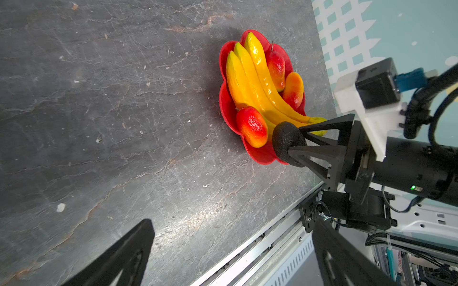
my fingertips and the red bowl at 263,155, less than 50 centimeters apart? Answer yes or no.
Yes.
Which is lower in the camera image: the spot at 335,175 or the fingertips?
The fingertips.
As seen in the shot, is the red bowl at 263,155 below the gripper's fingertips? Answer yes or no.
No.
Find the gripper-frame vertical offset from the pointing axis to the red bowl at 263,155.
7.0 centimeters down.
